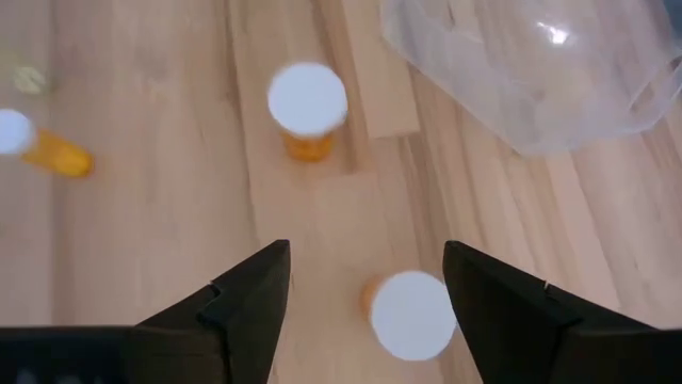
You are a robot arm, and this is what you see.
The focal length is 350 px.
If you rotated the image a full 360 degrees, which side of the white cap at [412, 320] would the bottle at [29, 143] be on, right or left? left
If a tracker's offset is estimated x minus true x (rightward positive), and it put the estimate on the bottle at [29, 143] when the truth was the white cap at [412, 320], is the offset negative or positive? negative
